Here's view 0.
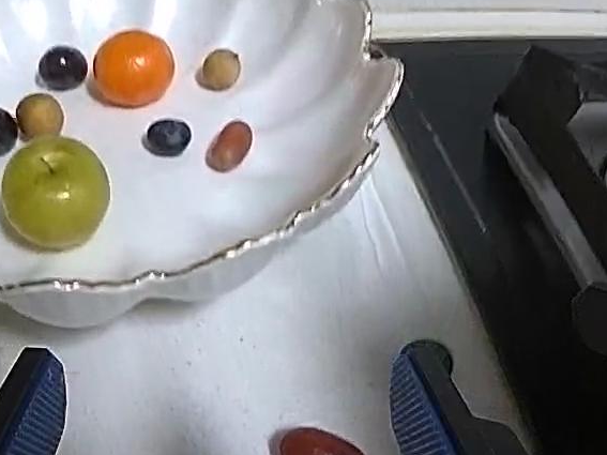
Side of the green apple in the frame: left.
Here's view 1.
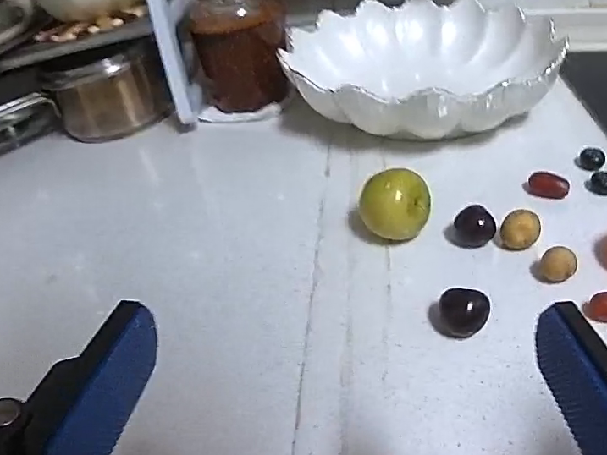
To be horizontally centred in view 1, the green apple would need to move left.
